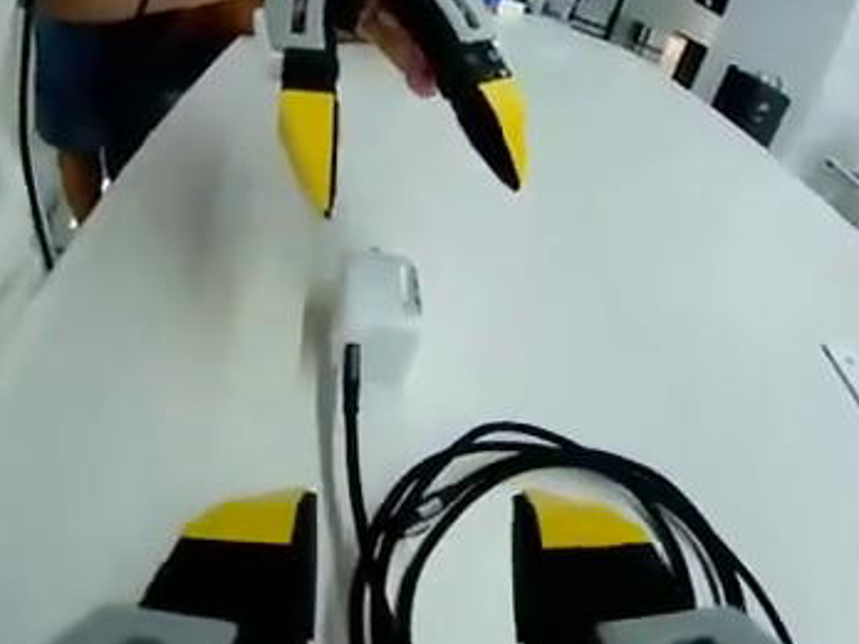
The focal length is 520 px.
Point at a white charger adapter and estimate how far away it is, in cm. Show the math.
Pixel: (379, 288)
Endpoints: (367, 383), (390, 253)
Size in pixels = √((390 - 367)² + (383 - 253)²) = 132 px
Real size ≈ 5.9 cm
Distance from the camera = focal length · real size / size in pixels = 520 · 5.9 / 132 = 23.2 cm
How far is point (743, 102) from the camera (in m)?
2.32
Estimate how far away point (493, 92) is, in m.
0.20
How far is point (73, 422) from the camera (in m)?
0.16
